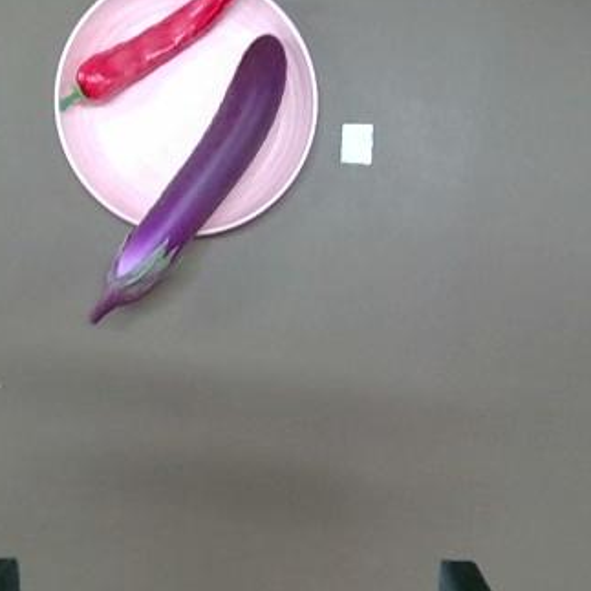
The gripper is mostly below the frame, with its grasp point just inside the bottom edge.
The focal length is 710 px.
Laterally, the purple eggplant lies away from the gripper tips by 42 mm to the left.
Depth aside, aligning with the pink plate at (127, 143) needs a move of 108 mm to the left and 156 mm up.
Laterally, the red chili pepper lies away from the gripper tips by 109 mm to the left.
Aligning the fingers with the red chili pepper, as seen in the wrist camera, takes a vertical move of 210 mm up.
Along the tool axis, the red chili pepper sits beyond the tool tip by 383 mm.
